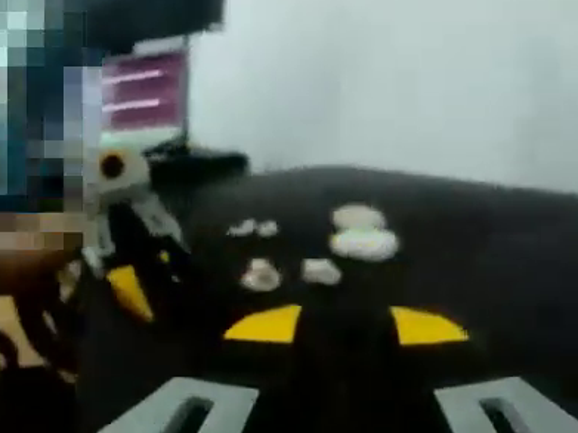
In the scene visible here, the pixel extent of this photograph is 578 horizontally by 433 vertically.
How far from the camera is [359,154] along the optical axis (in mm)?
858

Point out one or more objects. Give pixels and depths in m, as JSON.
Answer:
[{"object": "white cases", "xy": [359, 232], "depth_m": 0.296}]

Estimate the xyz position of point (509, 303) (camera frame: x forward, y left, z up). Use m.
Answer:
(0.171, -0.145, -0.067)

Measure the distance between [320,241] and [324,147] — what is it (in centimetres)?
69.1

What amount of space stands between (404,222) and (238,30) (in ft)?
4.352

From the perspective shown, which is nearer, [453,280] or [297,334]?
[297,334]

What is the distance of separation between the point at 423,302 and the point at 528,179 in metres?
0.474

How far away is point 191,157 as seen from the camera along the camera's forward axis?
134.3 cm

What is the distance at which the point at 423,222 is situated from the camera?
0.360 m

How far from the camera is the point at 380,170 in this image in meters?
0.767

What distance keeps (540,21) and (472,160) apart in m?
0.333

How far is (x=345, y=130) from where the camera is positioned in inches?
34.74

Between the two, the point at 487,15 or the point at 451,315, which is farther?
the point at 487,15

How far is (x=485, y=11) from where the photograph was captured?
440 mm

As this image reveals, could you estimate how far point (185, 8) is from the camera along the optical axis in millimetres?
615

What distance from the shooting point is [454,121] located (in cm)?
58.7

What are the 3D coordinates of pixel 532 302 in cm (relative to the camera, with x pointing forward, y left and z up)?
(16.4, -16.2, -6.8)
